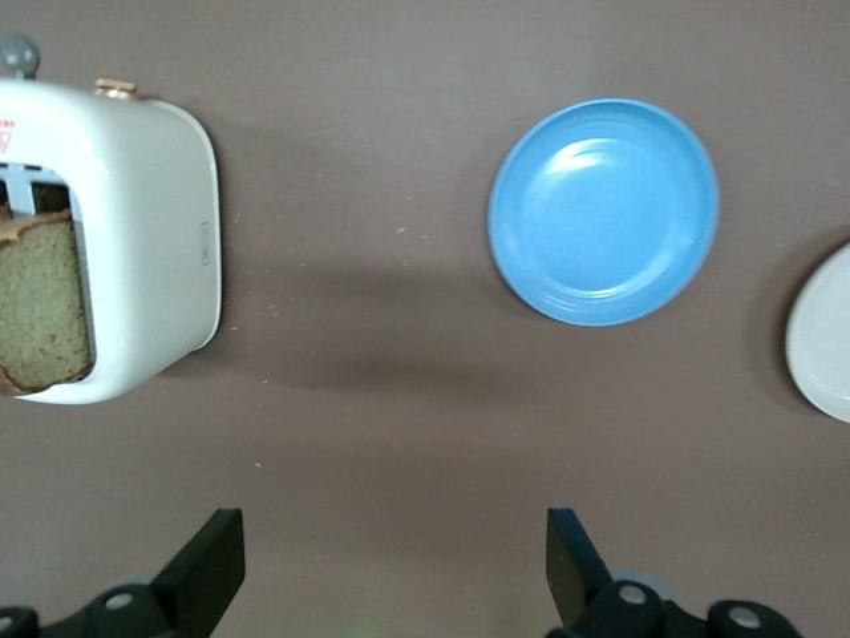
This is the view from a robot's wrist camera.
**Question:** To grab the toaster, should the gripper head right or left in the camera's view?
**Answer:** left

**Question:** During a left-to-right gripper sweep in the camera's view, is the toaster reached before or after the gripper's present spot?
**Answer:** before

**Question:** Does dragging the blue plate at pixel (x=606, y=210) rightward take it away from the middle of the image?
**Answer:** yes

